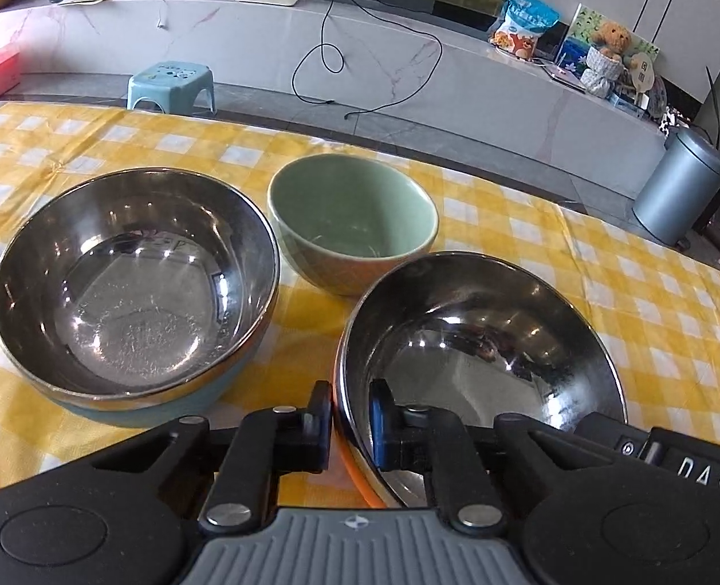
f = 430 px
Which one is more in the foreground, pixel [282, 76] or pixel [24, 469]? Format: JSON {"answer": "pixel [24, 469]"}
Please tell me the depth of pixel [718, 240] as seen from the camera. (Unit: centimetres) Format: JSON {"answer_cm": 138.5}
Is pixel [47, 422] nearer than 40 cm to the camera or not? Format: JSON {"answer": true}
how far is pixel [40, 147] from pixel [24, 469] in real life
(Unit: centimetres) Format: JSON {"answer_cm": 28.9}
